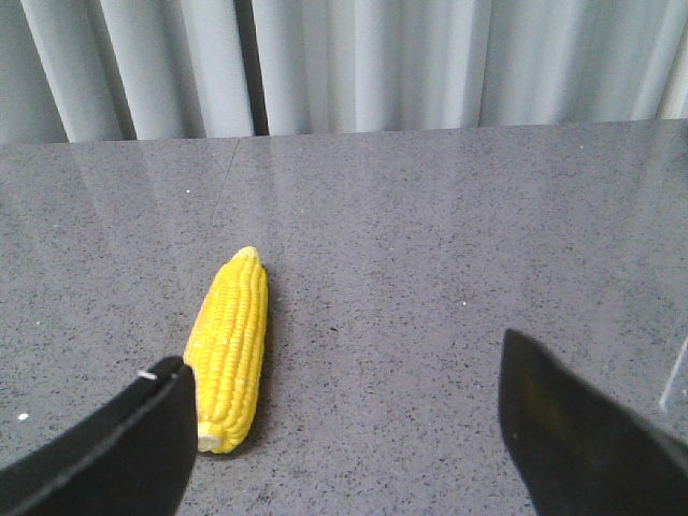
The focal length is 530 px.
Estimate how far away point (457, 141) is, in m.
0.661
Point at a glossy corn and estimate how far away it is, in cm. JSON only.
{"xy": [226, 346], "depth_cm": 32.9}
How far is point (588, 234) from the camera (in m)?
0.490
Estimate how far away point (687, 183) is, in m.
0.559
